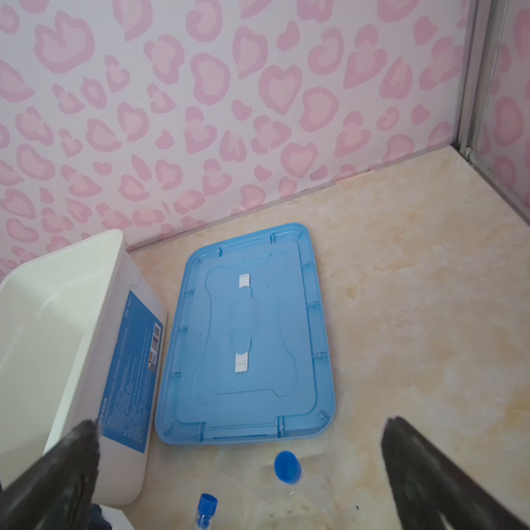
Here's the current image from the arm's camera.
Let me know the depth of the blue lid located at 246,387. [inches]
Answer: around 15.7 in
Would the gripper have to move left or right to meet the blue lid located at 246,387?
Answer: right
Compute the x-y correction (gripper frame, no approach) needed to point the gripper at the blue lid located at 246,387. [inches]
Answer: right by 0.5 in / down by 9.0 in
